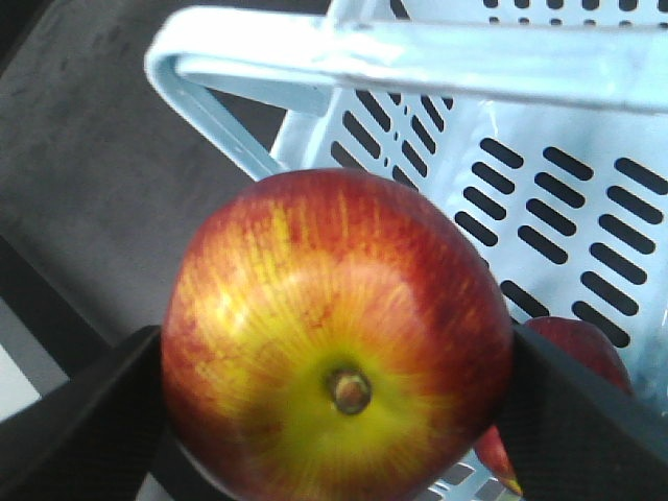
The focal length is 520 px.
quick check: the spot at 521,464 or the spot at 627,317 closer to cam?
Options: the spot at 521,464 | the spot at 627,317
=> the spot at 521,464
quick check: the spot at 528,241 or the spot at 39,184 closer to cam?
Options: the spot at 39,184 | the spot at 528,241
=> the spot at 528,241
quick check: the spot at 642,381 or the spot at 246,201 closer to cam?
Options: the spot at 642,381 | the spot at 246,201
=> the spot at 246,201
What distance is the spot at 515,307 from the camera at?
Options: 44.9 centimetres | 29.5 centimetres
=> 29.5 centimetres
how far is it the spot at 521,464 to the spot at 246,201
Options: 7.6 centimetres | 19.5 centimetres | 12.2 centimetres | 4.8 centimetres
=> 7.6 centimetres
how far apart the spot at 627,317 and the spot at 515,307
Options: 2.8 centimetres | 5.7 centimetres | 1.4 centimetres
=> 5.7 centimetres
I want to know how far the spot at 39,184 is from the spot at 528,241.
Options: 222.4 centimetres | 82.6 centimetres | 135.5 centimetres | 50.3 centimetres
=> 50.3 centimetres
